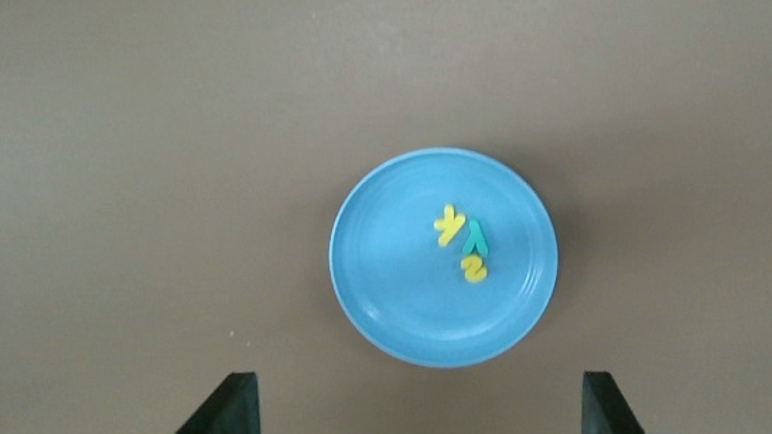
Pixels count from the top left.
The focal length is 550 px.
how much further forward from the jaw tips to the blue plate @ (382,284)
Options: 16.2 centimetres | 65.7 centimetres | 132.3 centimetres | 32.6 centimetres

32.6 centimetres

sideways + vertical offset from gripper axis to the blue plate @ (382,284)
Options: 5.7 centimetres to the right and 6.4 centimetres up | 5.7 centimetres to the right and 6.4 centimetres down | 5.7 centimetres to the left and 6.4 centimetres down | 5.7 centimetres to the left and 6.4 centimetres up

5.7 centimetres to the left and 6.4 centimetres down

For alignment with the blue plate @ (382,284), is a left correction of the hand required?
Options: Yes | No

Yes

